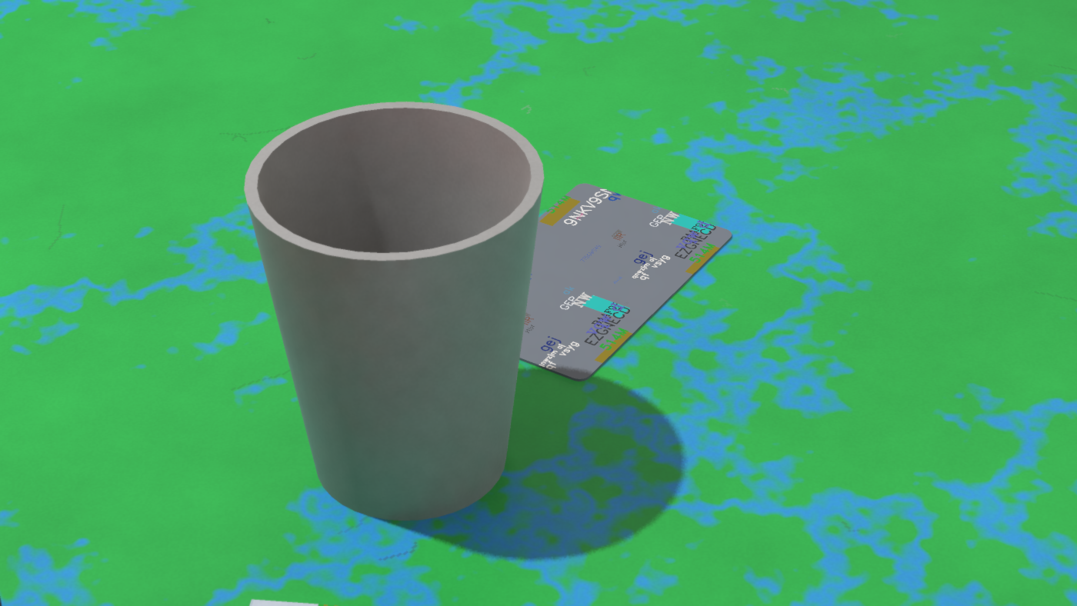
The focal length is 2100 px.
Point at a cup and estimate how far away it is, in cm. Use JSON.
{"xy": [401, 321], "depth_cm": 47.6}
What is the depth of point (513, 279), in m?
0.487
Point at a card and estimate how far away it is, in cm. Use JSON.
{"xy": [605, 275], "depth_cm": 60.6}
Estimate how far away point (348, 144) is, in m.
0.519
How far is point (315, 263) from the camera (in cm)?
46.9
